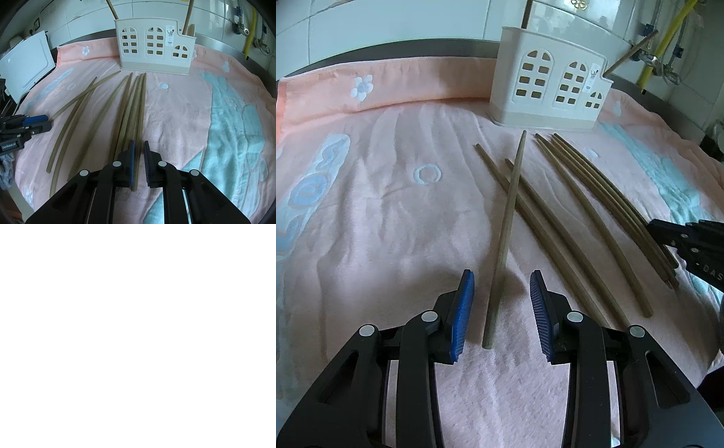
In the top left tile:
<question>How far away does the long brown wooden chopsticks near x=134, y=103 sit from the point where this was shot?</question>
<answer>About 17.7 cm.</answer>
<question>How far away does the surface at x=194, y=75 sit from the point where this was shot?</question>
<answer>About 24.6 cm.</answer>
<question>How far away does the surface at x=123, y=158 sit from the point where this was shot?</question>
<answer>About 8.4 cm.</answer>
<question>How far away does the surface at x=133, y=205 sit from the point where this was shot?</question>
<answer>About 8.2 cm.</answer>
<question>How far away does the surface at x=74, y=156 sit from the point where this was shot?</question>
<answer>About 11.9 cm.</answer>
